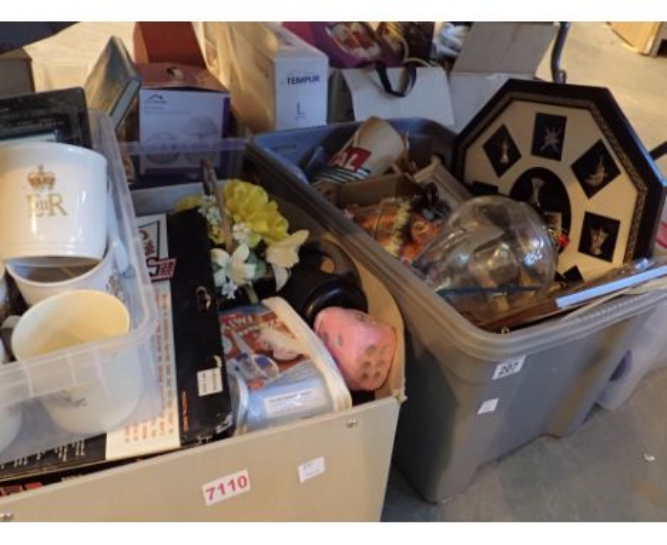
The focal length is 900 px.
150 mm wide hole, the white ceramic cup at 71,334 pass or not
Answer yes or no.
Yes
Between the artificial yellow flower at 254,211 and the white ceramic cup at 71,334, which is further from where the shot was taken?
The artificial yellow flower
